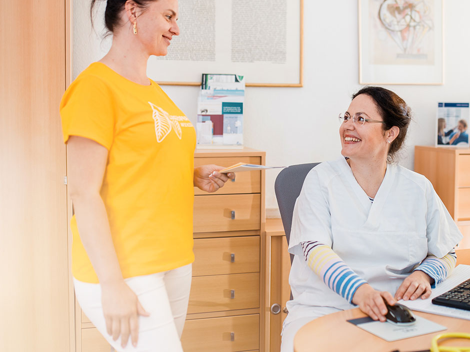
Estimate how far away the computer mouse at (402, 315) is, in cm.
115.0
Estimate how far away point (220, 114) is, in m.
2.574
